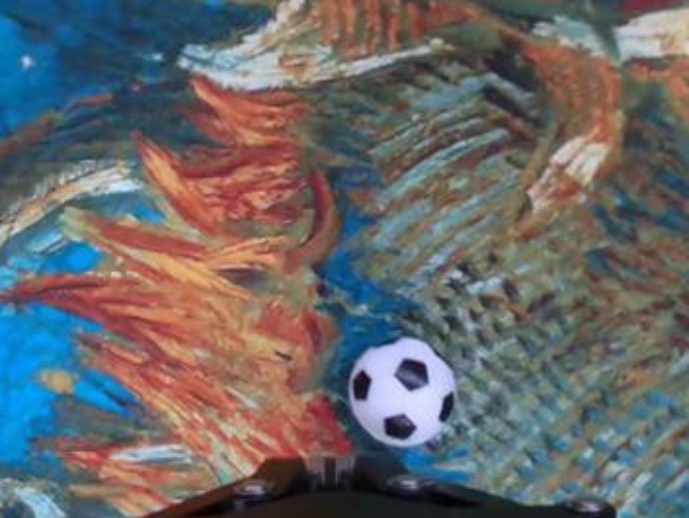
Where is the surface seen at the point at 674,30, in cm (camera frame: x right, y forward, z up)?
(11.2, 29.9, 7.7)

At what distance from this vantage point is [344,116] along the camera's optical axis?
0.303m

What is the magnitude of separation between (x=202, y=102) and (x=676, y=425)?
0.202 meters

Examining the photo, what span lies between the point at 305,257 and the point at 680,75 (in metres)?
0.142

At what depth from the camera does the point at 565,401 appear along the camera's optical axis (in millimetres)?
314

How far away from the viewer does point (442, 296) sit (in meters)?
0.310

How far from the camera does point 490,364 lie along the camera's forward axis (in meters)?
0.313

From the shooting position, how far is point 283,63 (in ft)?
0.990

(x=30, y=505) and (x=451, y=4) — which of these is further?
(x=30, y=505)

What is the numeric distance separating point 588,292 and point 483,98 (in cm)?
7.7

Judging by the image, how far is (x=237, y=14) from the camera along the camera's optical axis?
0.300 metres

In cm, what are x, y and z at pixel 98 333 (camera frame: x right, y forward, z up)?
(-8.7, 31.1, -2.6)

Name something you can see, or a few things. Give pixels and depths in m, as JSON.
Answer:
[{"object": "soccer ball", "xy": [403, 393], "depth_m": 0.277}]

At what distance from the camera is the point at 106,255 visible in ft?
1.011

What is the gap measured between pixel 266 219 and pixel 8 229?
0.295 ft

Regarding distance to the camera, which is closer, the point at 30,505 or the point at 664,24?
the point at 664,24

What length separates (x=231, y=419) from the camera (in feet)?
1.034
